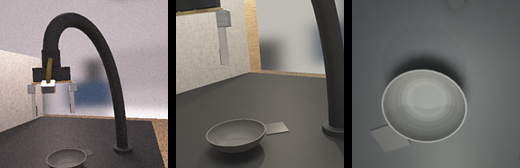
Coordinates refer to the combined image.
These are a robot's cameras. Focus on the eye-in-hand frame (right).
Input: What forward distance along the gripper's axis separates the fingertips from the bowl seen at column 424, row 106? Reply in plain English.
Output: 22.3 centimeters or so.
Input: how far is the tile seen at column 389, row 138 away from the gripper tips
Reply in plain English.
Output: About 32.7 centimeters.
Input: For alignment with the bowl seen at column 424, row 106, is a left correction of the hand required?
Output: Yes
